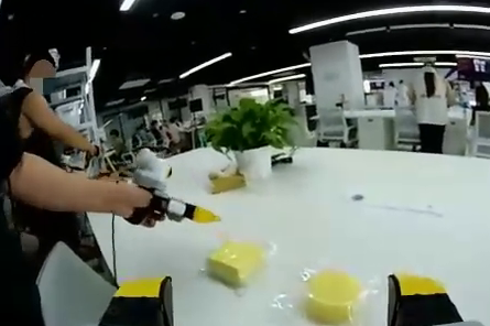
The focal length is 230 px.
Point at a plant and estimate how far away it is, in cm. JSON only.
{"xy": [249, 126], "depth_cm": 81.0}
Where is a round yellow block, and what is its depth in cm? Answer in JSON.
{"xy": [335, 291], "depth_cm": 28.5}
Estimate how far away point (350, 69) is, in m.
5.01
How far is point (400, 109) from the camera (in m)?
2.86
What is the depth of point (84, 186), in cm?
29.9
